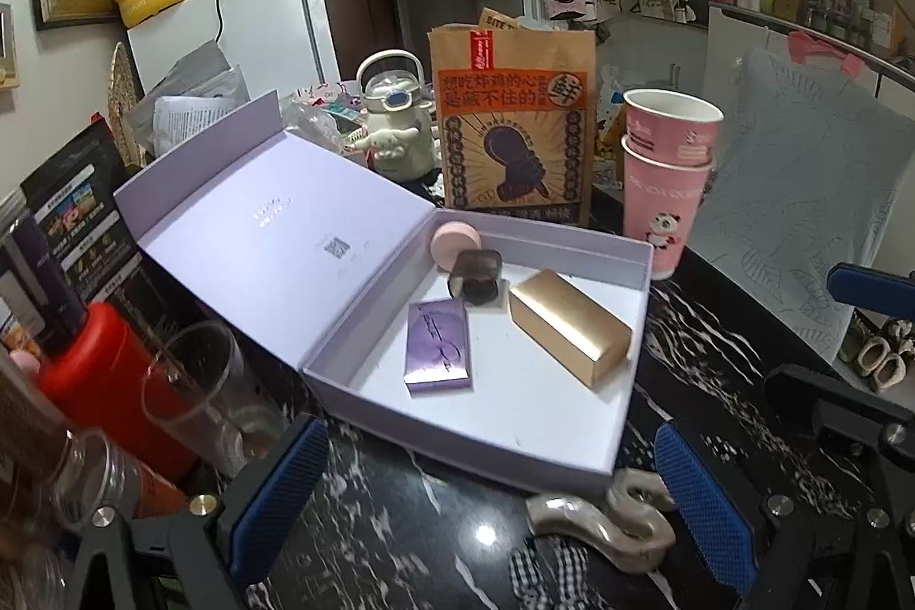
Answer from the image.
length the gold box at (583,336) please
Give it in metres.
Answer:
0.101m.
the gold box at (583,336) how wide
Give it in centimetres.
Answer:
5.3cm.
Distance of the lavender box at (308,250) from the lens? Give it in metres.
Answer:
0.322m.
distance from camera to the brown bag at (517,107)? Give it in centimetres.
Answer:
33.8cm.
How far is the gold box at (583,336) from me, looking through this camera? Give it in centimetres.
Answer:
28.9cm.
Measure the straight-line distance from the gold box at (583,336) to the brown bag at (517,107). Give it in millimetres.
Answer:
212mm.
